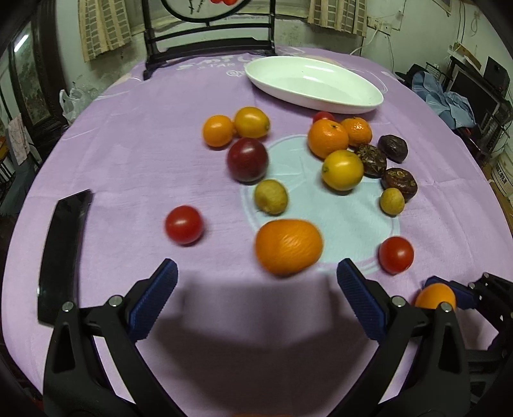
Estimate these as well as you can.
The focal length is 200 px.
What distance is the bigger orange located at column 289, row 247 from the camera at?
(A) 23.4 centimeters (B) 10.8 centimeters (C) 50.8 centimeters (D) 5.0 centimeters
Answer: (B)
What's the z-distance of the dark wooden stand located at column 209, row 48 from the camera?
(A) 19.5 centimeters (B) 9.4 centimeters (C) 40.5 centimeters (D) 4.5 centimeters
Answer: (C)
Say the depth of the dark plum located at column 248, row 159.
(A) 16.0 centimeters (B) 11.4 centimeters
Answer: (A)
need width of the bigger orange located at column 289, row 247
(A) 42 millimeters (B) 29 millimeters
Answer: (A)
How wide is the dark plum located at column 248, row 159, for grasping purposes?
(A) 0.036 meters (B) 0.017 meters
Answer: (A)
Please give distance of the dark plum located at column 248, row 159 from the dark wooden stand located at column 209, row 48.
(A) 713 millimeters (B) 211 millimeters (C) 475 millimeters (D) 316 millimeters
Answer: (C)
